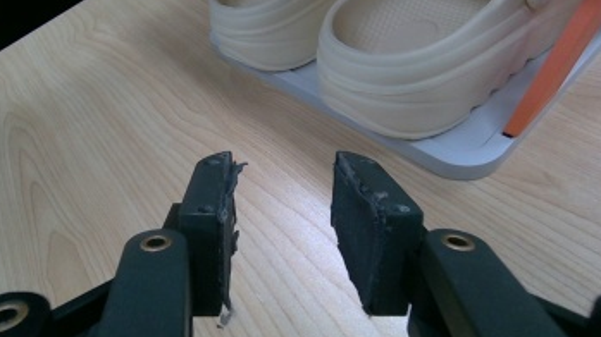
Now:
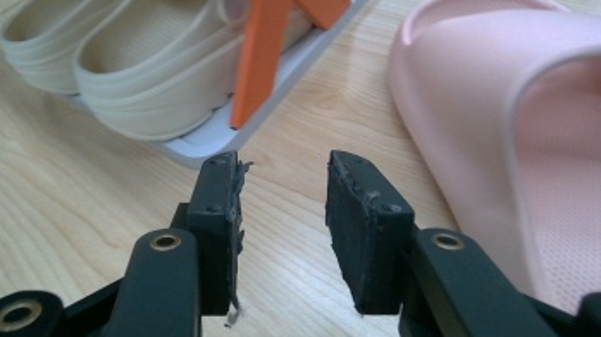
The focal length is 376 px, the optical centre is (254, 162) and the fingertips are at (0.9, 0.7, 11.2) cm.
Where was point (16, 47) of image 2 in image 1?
[232, 13]
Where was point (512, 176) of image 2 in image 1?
out of view
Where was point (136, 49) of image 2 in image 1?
[378, 26]
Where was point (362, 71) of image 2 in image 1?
out of view
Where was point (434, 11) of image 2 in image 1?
out of view
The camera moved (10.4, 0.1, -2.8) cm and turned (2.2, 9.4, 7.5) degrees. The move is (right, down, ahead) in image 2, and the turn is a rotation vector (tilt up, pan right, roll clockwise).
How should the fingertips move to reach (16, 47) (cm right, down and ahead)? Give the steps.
In image 1: (232, 13)
Lens distortion: small
Without the rotation = (232, 13) rotated by (-2.2, -9.4, -7.5) degrees = (151, 34)
Disparity in x = 151 - 16 = 135 px
Pixels from centre = 151 - 254 = -103 px
Depth = (focal length · move right - pixels from centre · move ahead) / disparity = (376 · 10.4 - (-103) · (-2.8)) / 135 = (3910.4 - 288.4) / 135 = 3622 / 135 = 26.8 cm
Right of the camera ≈ -17.1 cm
Down from the camera ≈ -8.4 cm
From the fingertips = (right, down, depth) - fingertips = (-17.1, -8.4, 26.8) - (0.9, 0.7, 11.2) = (-18.0, -9.1, 15.6) cm
If I closed now, would that point be between the fingertips? no
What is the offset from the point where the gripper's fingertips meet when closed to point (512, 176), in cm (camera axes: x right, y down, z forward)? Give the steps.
In image 1: out of view, so can't triangulate
Estimated depth ≈ 13.5 cm
Right of the camera = (x - centre x) · depth / focal length = (512 - 254) · 13.5 / 376 = 9.3 cm
Down from the camera = (y - centre y) · depth / focal length = (176 - 162) · 13.5 / 376 = 0.5 cm
From the fingertips = (right, down, depth) - fingertips = (9.3, 0.5, 13.5) - (0.9, 0.7, 11.2) = (8.4, -0.2, 2.3) cm
If I closed now, would that point be between the fingertips? no
